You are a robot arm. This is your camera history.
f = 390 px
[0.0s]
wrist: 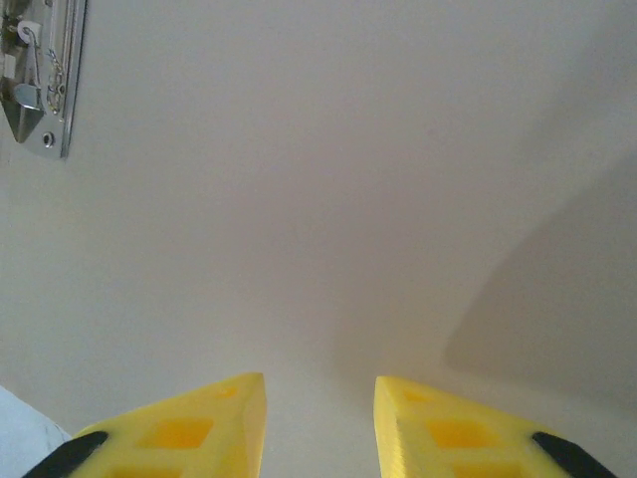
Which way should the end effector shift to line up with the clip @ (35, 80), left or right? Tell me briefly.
The clip @ (35, 80)? left.
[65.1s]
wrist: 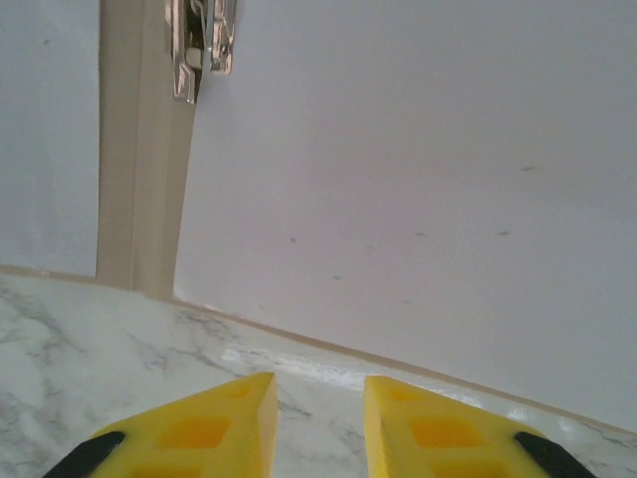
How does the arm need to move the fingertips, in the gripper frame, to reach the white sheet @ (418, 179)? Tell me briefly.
1.6 inches to the right, 1.1 inches up and 3.5 inches forward.
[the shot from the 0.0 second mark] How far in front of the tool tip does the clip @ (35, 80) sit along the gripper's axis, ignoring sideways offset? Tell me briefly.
About 3.6 inches, forward only.
